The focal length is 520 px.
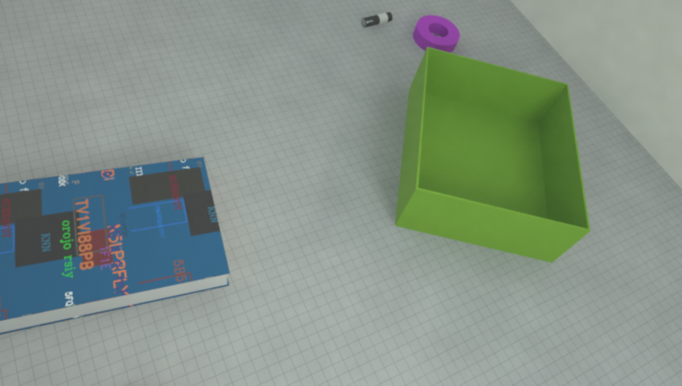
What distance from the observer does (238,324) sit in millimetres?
508

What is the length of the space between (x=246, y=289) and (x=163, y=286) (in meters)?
0.083

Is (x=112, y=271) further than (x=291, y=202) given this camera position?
No

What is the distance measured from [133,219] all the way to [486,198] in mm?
413

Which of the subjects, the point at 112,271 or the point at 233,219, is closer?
the point at 112,271

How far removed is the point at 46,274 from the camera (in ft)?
1.534

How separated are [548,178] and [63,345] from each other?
1.911 ft

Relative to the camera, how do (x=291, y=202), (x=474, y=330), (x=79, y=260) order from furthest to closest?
(x=291, y=202)
(x=474, y=330)
(x=79, y=260)

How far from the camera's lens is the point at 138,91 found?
0.641m

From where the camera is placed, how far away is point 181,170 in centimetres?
55.5

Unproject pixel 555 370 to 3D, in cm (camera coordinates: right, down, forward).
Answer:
(22.5, 18.7, 54.7)

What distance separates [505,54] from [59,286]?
2.289 feet

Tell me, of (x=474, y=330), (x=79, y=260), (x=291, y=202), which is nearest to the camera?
(x=79, y=260)

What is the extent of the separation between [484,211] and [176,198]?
324 mm

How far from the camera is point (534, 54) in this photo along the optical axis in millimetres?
842

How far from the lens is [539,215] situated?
2.145 ft

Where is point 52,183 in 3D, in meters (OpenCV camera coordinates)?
(-0.287, -0.009, 0.518)

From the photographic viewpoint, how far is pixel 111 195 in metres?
0.523

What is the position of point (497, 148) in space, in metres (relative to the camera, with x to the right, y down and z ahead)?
(0.212, -0.060, 0.704)

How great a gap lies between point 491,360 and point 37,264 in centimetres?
45.0

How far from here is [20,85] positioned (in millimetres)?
612

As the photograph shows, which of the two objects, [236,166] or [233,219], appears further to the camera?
[236,166]

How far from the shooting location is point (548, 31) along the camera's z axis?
2.829 ft
